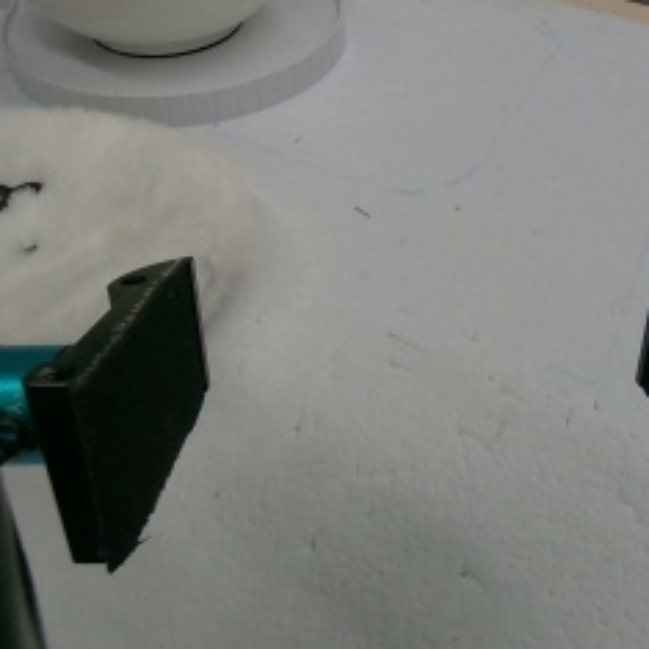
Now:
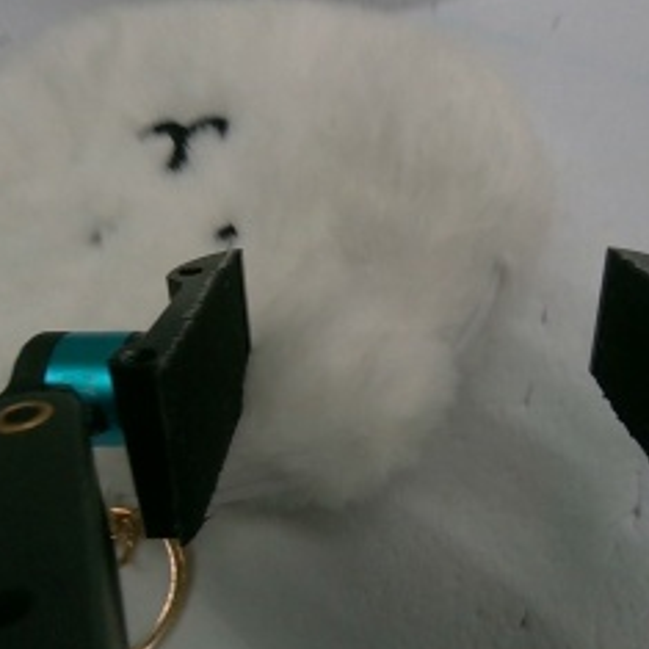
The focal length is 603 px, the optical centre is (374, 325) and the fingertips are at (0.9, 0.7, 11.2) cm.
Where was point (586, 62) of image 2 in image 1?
[312, 166]
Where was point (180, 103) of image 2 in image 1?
[9, 173]
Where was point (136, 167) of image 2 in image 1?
out of view
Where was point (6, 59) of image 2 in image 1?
out of view
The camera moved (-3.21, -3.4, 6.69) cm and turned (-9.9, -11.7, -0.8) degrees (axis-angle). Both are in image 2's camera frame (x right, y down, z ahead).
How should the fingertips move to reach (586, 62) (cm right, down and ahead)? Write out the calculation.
Same point in image 1: (312, 166)
Lens distortion: small
With the camera's turn undone = (312, 166) rotated by (9.9, 11.7, 0.8) degrees = (439, 48)
Disparity in x = 439 − 586 = -147 px
Pixels from centre = 439 − 374 = 65 px
Depth = (focal length × move right − pixels from centre × move ahead) ÷ disparity = (603 × (-3.21) − 65 × 6.69) ÷ (-147) = (-1935.63 − 434.85) ÷ (-147) = -2370.48 ÷ (-147) = 16.1 cm
Right of the camera = (x − centre x) × depth ÷ focal length = (586 − 374) × 16.1 ÷ 603 = 5.7 cm
Down from the camera = (y − centre y) × depth ÷ focal length = (62 − 325) × 16.1 ÷ 603 = -7.0 cm
From the fingertips = (right, down, depth) − fingertips = (5.7, -7.0, 16.1) − (0.9, 0.7, 11.2) = (4.8, -7.7, 4.9) cm
Between the fingers? no
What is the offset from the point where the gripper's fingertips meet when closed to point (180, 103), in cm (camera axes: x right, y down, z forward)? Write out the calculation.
Same point in image 1: (9, 173)
Lens distortion: small, but the point shifts too little to triangulate reliably
Estimated depth ≈ 16.0 cm
Right of the camera = (x − centre x) × depth ÷ focal length = (180 − 374) × 16.0 ÷ 603 = -5.1 cm
Down from the camera = (y − centre y) × depth ÷ focal length = (103 − 325) × 16.0 ÷ 603 = -5.9 cm
From the fingertips = (right, down, depth) − fingertips = (-5.1, -5.9, 16.0) − (0.9, 0.7, 11.2) = (-6.0, -6.6, 4.8) cm
Between the fingers? no
